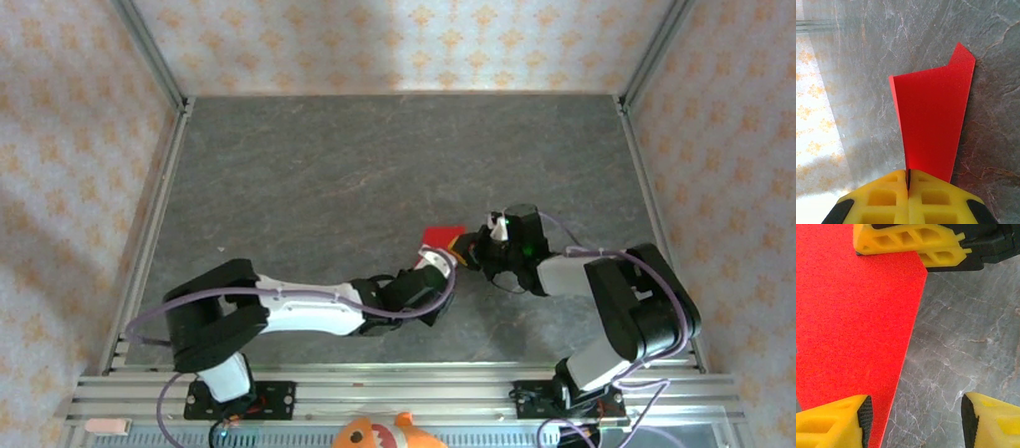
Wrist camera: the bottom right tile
Prompt: Where's the red paper at pixel (847, 307) relative to you, gripper frame, all three ways?
(A) 3.8cm to the right, then 2.6cm up, then 4.7cm forward
(B) 3.8cm to the right, then 2.6cm down, then 4.7cm forward
(C) 3.8cm to the left, then 2.6cm up, then 4.7cm forward
(D) 3.8cm to the left, then 2.6cm down, then 4.7cm forward
Response: C

